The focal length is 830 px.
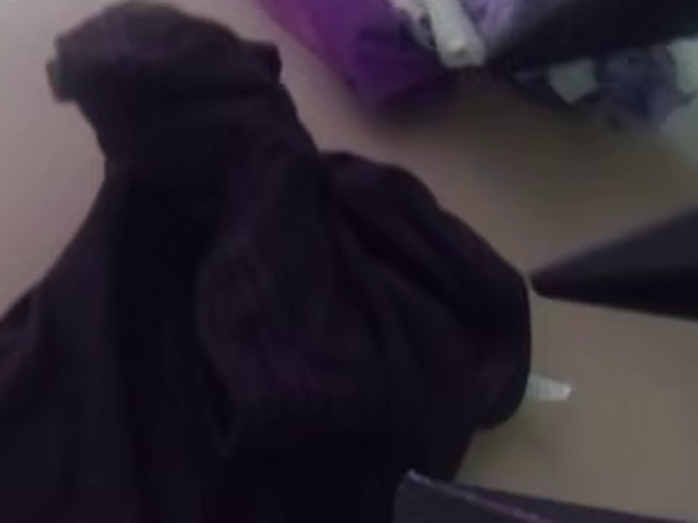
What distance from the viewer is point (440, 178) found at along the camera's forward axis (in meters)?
0.470

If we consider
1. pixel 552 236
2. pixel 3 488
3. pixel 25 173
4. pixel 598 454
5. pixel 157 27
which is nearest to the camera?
pixel 3 488

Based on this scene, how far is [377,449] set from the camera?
0.934 feet

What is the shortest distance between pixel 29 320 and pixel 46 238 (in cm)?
7.8

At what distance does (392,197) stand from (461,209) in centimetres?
9.5

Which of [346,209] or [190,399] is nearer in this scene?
[190,399]

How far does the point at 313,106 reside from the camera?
451mm

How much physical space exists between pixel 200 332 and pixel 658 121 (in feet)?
1.324

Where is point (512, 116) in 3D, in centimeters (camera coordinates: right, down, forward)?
(11.3, -9.7, 54.9)

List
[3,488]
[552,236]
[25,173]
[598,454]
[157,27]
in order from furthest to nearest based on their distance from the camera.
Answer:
[552,236]
[598,454]
[25,173]
[157,27]
[3,488]

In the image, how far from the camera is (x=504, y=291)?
0.369 metres

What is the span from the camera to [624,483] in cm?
40.9

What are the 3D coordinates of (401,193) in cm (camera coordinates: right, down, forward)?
(2.5, -3.1, 38.4)

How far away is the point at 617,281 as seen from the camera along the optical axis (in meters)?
0.203

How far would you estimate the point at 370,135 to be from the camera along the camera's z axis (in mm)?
461

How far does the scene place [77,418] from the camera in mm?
241

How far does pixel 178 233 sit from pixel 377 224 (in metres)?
0.110

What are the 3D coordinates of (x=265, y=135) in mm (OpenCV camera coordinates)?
(-28, -43, 281)

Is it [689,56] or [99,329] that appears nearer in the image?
[99,329]

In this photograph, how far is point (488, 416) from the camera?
1.155 ft

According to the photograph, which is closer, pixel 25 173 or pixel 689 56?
pixel 25 173

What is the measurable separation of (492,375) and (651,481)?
0.463 ft

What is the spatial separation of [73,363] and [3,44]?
20.3 cm
